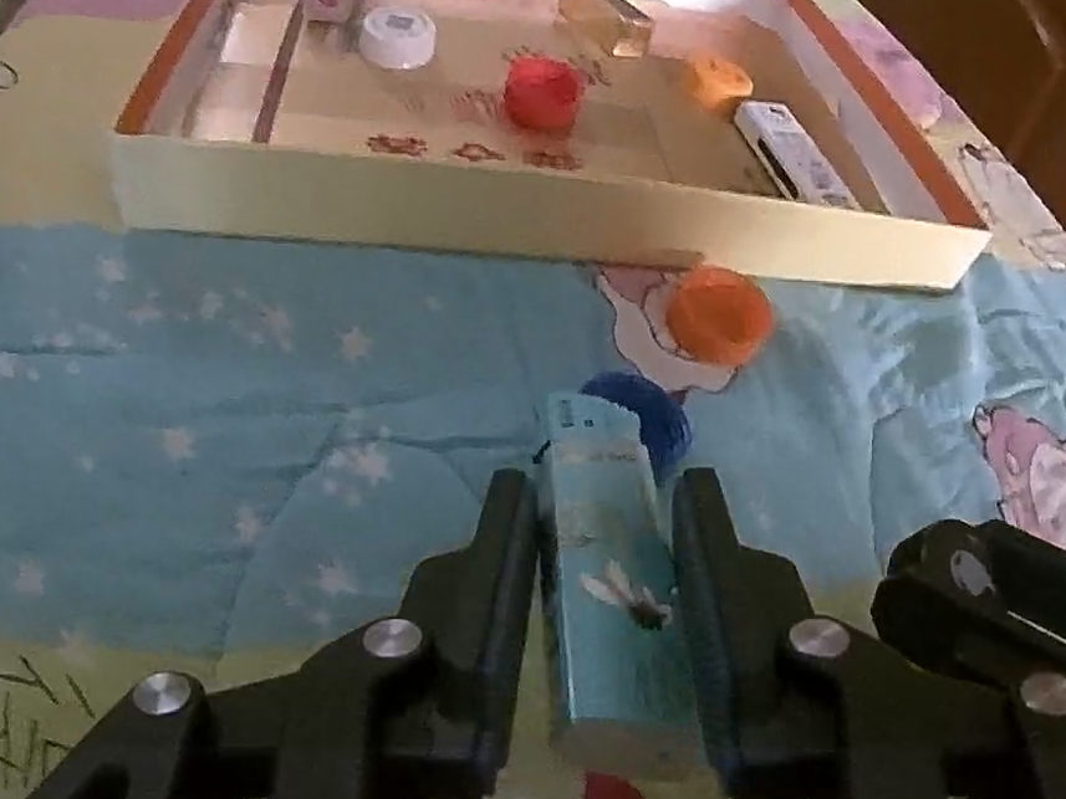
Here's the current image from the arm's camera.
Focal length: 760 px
Input: Let me check the distance from the orange cap near 717,315 to the white cap near 399,40. [inches] Round it. Just the number.
Output: 6
Input: Which would the camera see as farther away: the orange cap near 717,315 or the white cap near 399,40?
Output: white cap
